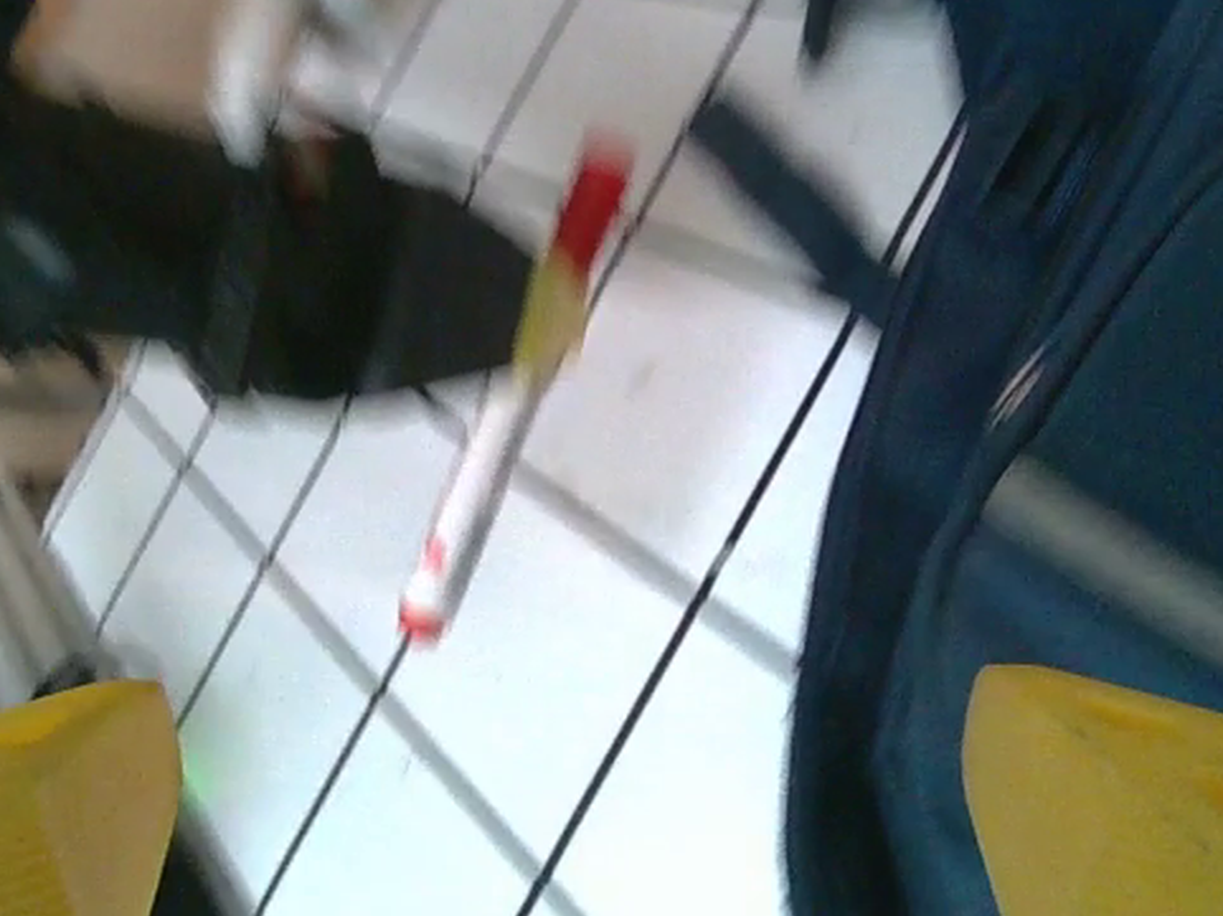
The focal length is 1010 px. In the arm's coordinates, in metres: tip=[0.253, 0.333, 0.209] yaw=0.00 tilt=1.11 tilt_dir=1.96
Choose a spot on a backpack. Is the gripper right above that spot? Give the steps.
Backpack: pixel (1153, 348)
Spot straight below the gripper: (1084, 830)
Error right in the image ≈ 0.049 m
Error up in the image ≈ 0.075 m
Image right, in the arm's axes = (cos(yaw), sin(yaw)) = (cos(0.00), sin(0.00)) = (1.000, 0.000)
Image up, in the arm's axes = (-sin(yaw), cos(yaw)) = (0.000, 1.000)
Move = error right × image right + error up × image up = 0.049 × (1.000, 0.000) + 0.075 × (0.000, 1.000) = (0.049, 0.075) m
Goal = tip + move = (0.253, 0.333) + (0.049, 0.075) = (0.302, 0.408) m
Distance to move = √(0.049² + 0.075²) = 0.090 m
Lined up (within 0.02 m)? 0.090 ≥ 0.02, so no
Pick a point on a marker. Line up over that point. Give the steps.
Marker: pixel (493, 425)
Spot straight below the gripper: (1084, 830)
Error right in the image ≈ -0.114 m
Error up in the image ≈ 0.110 m
Image right, in the arm's axes = (cos(yaw), sin(yaw)) = (cos(0.00), sin(0.00)) = (1.000, 0.000)
Image up, in the arm's axes = (-sin(yaw), cos(yaw)) = (0.000, 1.000)
Move = error right × image right + error up × image up = -0.114 × (1.000, 0.000) + 0.110 × (0.000, 1.000) = (-0.114, 0.110) m
Goal = tip + move = (0.253, 0.333) + (-0.114, 0.110) = (0.139, 0.443) m
Distance to move = √((-0.114)² + 0.110²) = 0.158 m
Lined up before the move (within 0.02 m)? 0.158 ≥ 0.02, so no
